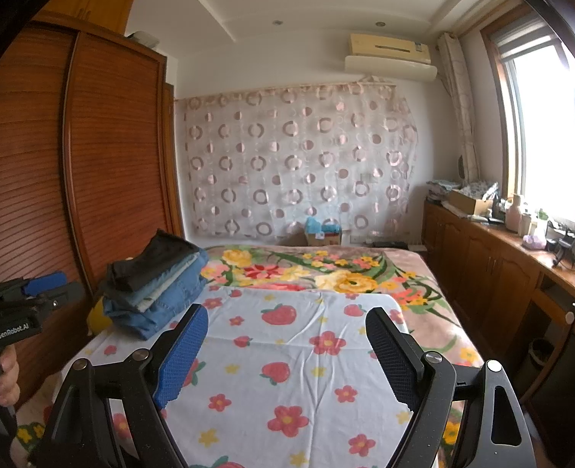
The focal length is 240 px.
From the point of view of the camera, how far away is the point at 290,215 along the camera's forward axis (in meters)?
2.24

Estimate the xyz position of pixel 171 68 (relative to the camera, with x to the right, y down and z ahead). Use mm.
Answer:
(-1234, -1791, 1832)

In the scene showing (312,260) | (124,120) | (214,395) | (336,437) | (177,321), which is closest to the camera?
(336,437)

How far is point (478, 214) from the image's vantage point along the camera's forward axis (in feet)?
4.19

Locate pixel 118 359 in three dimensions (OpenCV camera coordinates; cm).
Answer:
(-34.2, 24.9, 33.1)

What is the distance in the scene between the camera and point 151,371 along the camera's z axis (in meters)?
0.06

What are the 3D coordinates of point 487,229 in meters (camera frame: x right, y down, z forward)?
(1.252, -0.041, 1.081)

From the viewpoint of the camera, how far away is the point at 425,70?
4.780 feet

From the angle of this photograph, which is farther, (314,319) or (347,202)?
(347,202)

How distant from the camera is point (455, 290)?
141.7cm

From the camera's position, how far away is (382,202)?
2039 mm

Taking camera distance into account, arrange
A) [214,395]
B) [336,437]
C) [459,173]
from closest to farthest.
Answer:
[336,437], [214,395], [459,173]

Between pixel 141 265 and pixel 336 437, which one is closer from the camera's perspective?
pixel 336 437

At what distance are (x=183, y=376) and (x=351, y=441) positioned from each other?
27.7 cm

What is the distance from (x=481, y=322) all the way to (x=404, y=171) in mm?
1449

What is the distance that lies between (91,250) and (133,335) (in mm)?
619

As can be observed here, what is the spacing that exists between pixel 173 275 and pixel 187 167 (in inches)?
79.71

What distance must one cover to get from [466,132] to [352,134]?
106.2 cm

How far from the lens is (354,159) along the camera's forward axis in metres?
1.99

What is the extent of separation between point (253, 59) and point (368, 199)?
1.77m

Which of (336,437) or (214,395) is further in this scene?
(214,395)

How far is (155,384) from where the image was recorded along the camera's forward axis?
0.195 feet

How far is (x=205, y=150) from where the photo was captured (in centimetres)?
212.5
